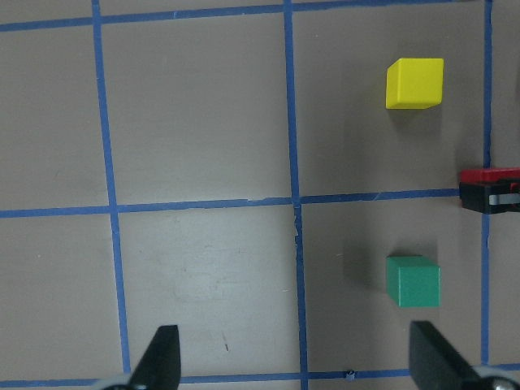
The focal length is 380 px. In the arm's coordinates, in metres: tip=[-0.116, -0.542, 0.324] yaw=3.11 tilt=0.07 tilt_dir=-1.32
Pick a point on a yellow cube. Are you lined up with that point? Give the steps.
Yellow cube: at (414, 79)
Going straight down, the gripper lands at: (278, 228)
Gap right in the picture ≈ 0.153 m
Gap up in the picture ≈ 0.173 m
Picture right, in the arm's axes = (cos(yaw), sin(yaw)) = (cos(3.11), sin(3.11)) = (-1.000, 0.032)
Picture up, in the arm's axes = (-sin(yaw), cos(yaw)) = (-0.032, -1.000)
Move = gap right × picture right + gap up × picture up = 0.153 × (-1.000, 0.032) + 0.173 × (-0.032, -1.000) = (-0.159, -0.168) m
Goal = tip + move = (-0.116, -0.542) + (-0.159, -0.168) = (-0.275, -0.710) m
Distance to move = √((-0.159)² + (-0.168)²) = 0.231 m
Lined up (within 0.02 m)? 0.231 ≥ 0.02, so no
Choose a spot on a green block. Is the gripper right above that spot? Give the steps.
Green block: at (412, 275)
Going straight down, the gripper lands at: (278, 228)
Gap right in the picture ≈ 0.154 m
Gap up in the picture ≈ -0.051 m
Picture right, in the arm's axes = (cos(yaw), sin(yaw)) = (cos(3.11), sin(3.11)) = (-1.000, 0.032)
Picture up, in the arm's axes = (-sin(yaw), cos(yaw)) = (-0.032, -1.000)
Move = gap right × picture right + gap up × picture up = 0.154 × (-1.000, 0.032) + (-0.051) × (-0.032, -1.000) = (-0.152, 0.056) m
Goal = tip + move = (-0.116, -0.542) + (-0.152, 0.056) = (-0.268, -0.486) m
Distance to move = √((-0.152)² + 0.056²) = 0.162 m
Lined up (within 0.02 m)? 0.162 ≥ 0.02, so no
